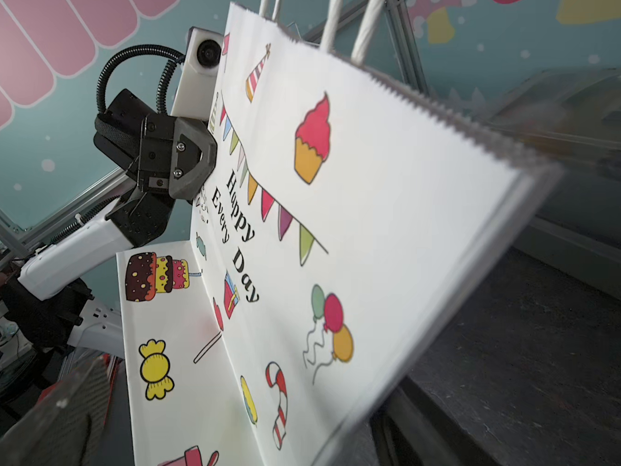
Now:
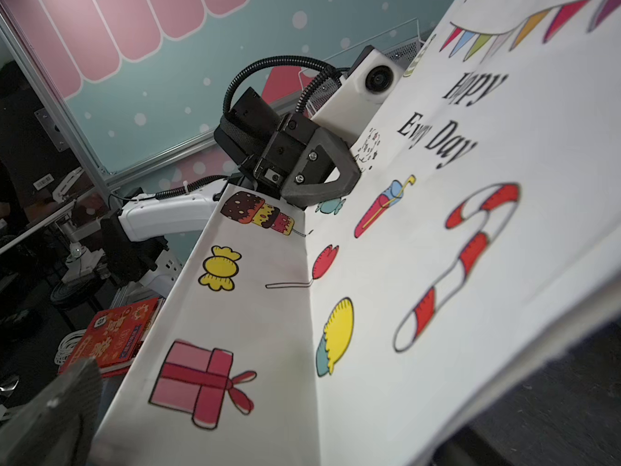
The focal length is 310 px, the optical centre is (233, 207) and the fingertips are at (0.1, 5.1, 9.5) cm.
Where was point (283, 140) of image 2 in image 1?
[150, 143]
